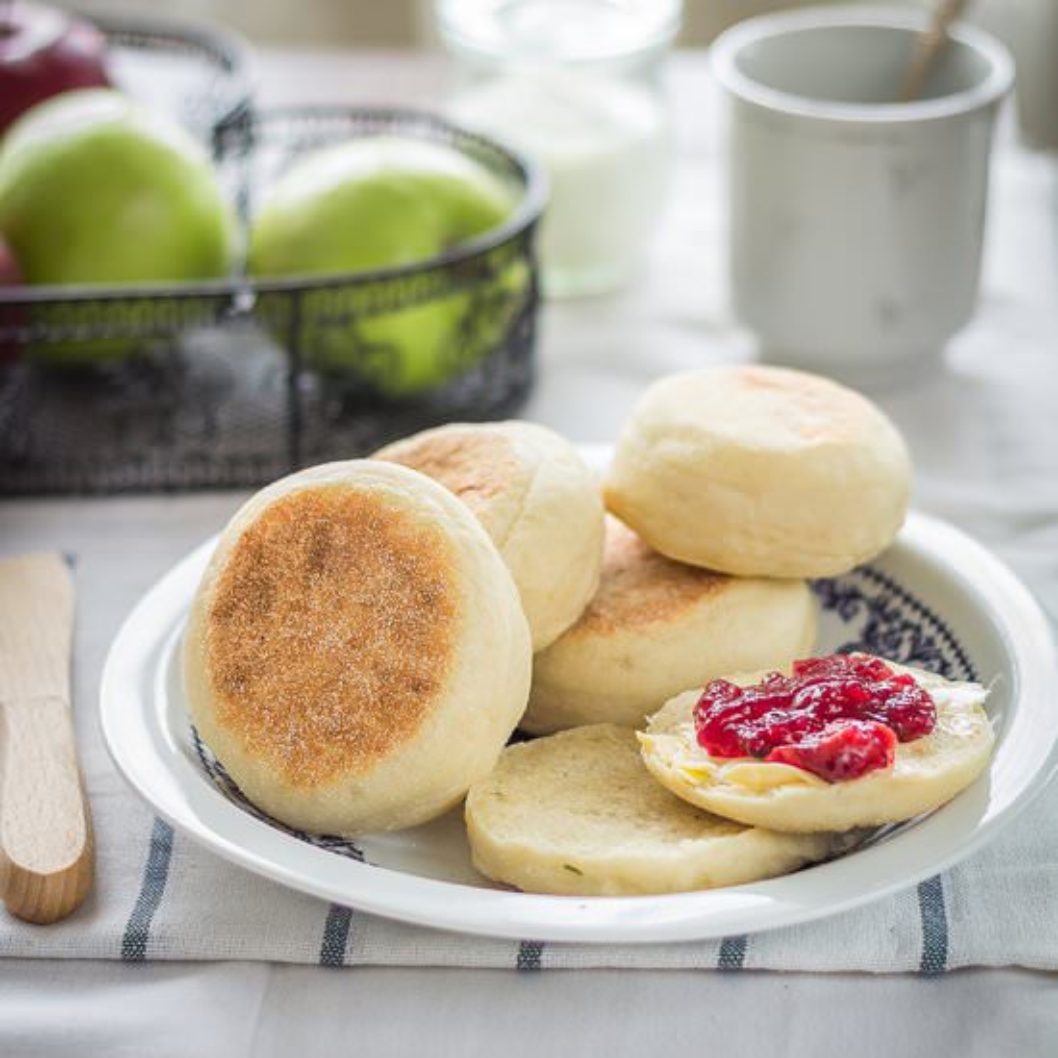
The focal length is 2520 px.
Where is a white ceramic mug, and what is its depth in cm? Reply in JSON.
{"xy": [856, 185], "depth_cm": 72.4}
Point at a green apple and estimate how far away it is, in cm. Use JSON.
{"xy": [381, 235], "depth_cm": 71.9}
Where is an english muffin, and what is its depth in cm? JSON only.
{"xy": [356, 649], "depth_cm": 53.9}
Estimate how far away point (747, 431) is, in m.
0.59
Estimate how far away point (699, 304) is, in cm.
82.2
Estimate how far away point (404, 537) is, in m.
0.54
